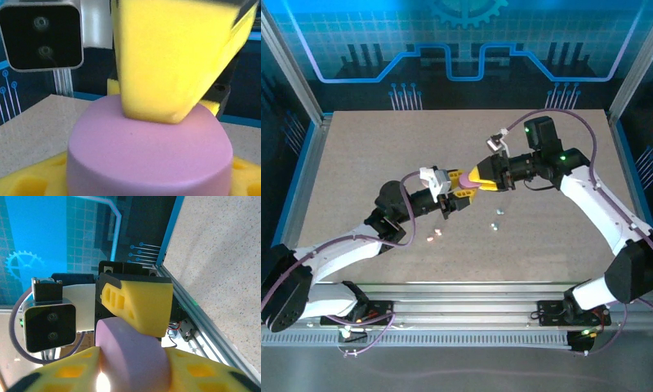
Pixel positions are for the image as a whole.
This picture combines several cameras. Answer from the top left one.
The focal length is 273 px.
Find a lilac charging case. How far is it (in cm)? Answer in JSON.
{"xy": [147, 163], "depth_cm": 5.3}
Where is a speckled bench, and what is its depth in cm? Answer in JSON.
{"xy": [11, 133], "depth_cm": 65.0}
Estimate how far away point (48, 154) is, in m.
0.570
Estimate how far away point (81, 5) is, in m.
0.160
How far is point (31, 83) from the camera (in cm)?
77.4
